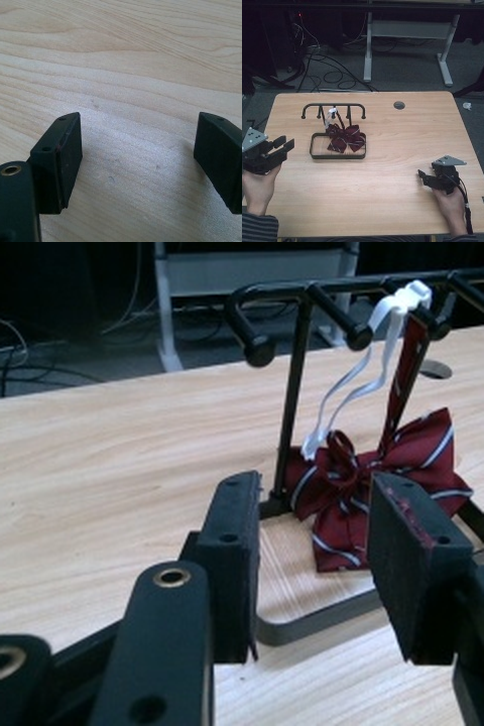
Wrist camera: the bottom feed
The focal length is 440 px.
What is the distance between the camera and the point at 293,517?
344 millimetres

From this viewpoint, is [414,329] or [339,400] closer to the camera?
[414,329]

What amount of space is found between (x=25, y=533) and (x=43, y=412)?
156 mm

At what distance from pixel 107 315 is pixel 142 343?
0.717 ft

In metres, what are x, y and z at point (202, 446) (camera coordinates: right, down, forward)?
(-0.036, -0.035, 0.417)

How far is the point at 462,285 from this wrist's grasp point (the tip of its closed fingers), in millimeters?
195

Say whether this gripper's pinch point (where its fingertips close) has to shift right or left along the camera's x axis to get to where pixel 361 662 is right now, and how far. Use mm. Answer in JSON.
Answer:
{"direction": "right", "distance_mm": 59}

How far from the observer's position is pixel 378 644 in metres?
0.282

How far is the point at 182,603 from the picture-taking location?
64 millimetres

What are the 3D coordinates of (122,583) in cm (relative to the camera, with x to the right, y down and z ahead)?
(-8.3, 7.0, 31.1)

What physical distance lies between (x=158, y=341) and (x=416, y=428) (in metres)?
1.655

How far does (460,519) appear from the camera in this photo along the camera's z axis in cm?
34.7

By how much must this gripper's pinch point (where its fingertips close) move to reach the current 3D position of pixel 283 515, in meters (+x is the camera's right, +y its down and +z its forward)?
(0.016, 0.017, 0.233)

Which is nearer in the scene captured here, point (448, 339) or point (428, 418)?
point (428, 418)

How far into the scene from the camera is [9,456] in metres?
0.400

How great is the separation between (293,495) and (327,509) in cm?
2.9

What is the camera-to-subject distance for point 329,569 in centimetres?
30.6

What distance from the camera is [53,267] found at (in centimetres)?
147.7

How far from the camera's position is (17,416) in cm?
44.1

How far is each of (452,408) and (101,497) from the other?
38.0 cm

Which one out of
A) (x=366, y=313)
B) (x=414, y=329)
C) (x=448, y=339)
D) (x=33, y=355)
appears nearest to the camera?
(x=414, y=329)

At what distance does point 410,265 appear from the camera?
2.239m

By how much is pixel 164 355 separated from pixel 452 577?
1.775 meters

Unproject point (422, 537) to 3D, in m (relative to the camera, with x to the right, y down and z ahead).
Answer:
(0.032, 0.009, 0.074)

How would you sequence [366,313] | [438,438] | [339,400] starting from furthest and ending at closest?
[366,313] → [339,400] → [438,438]

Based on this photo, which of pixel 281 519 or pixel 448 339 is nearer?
pixel 281 519

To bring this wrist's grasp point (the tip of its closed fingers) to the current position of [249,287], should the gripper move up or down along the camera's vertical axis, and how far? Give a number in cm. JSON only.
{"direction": "up", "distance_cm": 9.8}
